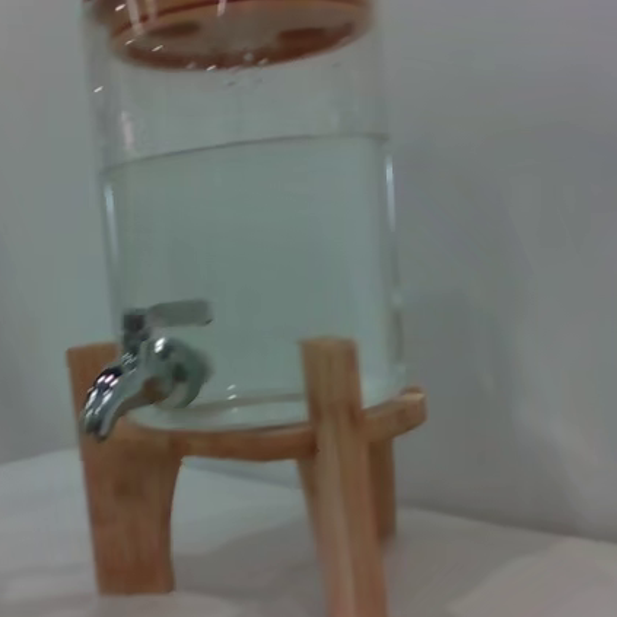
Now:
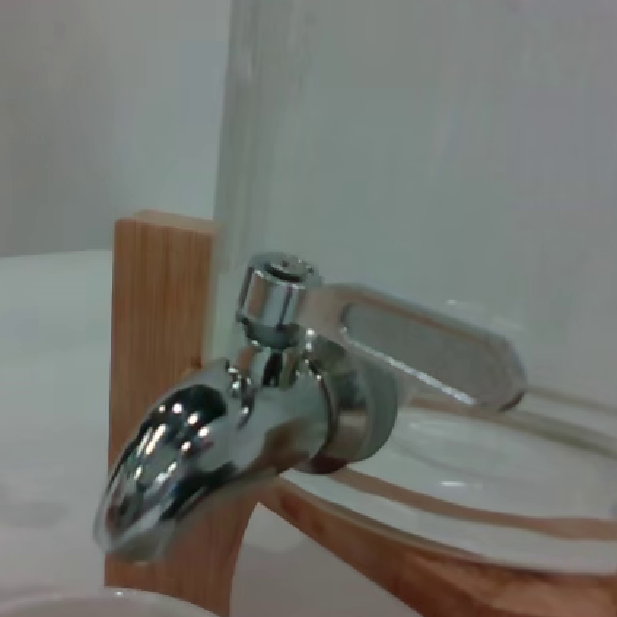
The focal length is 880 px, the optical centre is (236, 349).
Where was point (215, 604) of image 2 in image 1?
[162, 561]
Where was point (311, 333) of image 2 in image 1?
[152, 335]
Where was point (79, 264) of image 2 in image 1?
[46, 464]
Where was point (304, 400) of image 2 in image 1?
[155, 365]
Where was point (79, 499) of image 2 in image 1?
[73, 563]
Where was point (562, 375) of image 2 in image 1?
[262, 334]
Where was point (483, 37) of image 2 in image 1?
[189, 209]
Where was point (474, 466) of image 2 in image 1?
[242, 387]
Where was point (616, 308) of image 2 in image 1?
[273, 301]
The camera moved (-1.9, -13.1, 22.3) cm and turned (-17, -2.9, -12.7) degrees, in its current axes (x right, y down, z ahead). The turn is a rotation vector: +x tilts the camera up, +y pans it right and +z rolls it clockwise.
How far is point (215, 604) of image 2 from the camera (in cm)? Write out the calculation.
Same point in image 1: (162, 561)
Lens distortion: small
Corrected for the turn = (162, 561) rotated by (17, 2.9, 12.7) degrees = (193, 282)
Parallax in y = 282 − 604 = -322 px
Pixels from centre = 282 − 349 = -67 px
Depth = (focal length × move down − pixels from centre × move ahead) ÷ parallax = (880 × (-13.1) − (-67) × 22.3) ÷ (-322) = (-11528 − (-1494.1)) ÷ (-322) = -10033.9 ÷ (-322) = 31.2 cm
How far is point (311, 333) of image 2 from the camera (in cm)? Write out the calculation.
Same point in image 1: (152, 335)
Lens distortion: small
Corrected for the turn = (152, 335) rotated by (17, 2.9, 12.7) degrees = (229, 53)
Parallax in y = 53 − 333 = -280 px
Pixels from centre = 53 − 349 = -296 px
Depth = (focal length × move down − pixels from centre × move ahead) ÷ parallax = (880 × (-13.1) − (-296) × 22.3) ÷ (-280) = (-11528 − (-6600.8)) ÷ (-280) = -4927.2 ÷ (-280) = 17.6 cm
